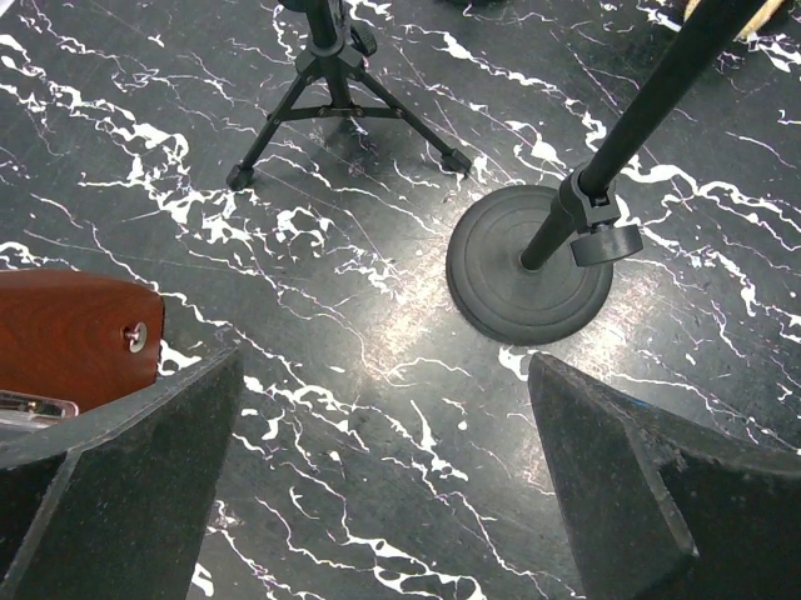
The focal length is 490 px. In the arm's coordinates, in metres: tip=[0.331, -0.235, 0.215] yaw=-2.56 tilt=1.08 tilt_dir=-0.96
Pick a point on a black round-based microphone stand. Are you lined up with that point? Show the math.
Black round-based microphone stand: at (527, 290)
Spot straight below the gripper: (402, 387)
Offset right in the image: about 0.085 m
Offset up in the image: about 0.065 m
Image right, in the arm's axes = (cos(yaw), sin(yaw)) = (cos(-2.56), sin(-2.56)) = (-0.836, -0.549)
Image up, in the arm's axes = (-sin(yaw), cos(yaw)) = (0.549, -0.836)
Move = offset right * image right + offset up * image up = 0.085 * (-0.836, -0.549) + 0.065 * (0.549, -0.836) = (-0.035, -0.101) m
Target = tip + move = (0.331, -0.235) + (-0.035, -0.101) = (0.296, -0.336) m
Distance to move = sqrt((-0.035)^2 + (-0.101)^2) = 0.107 m
Lined up (within 0.02 m)? 0.107 >= 0.02, so no
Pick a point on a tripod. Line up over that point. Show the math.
Tripod: at (334, 61)
Spot straight below the gripper: (402, 387)
Offset right in the image: about -0.041 m
Offset up in the image: about 0.193 m
Image right, in the arm's axes = (cos(yaw), sin(yaw)) = (cos(-2.56), sin(-2.56)) = (-0.836, -0.549)
Image up, in the arm's axes = (-sin(yaw), cos(yaw)) = (0.549, -0.836)
Move = offset right * image right + offset up * image up = -0.041 * (-0.836, -0.549) + 0.193 * (0.549, -0.836) = (0.140, -0.139) m
Target = tip + move = (0.331, -0.235) + (0.140, -0.139) = (0.471, -0.374) m
Distance to move = sqrt(0.140^2 + (-0.139)^2) = 0.197 m
Lined up before moving (within 0.02 m)? 0.197 >= 0.02, so no
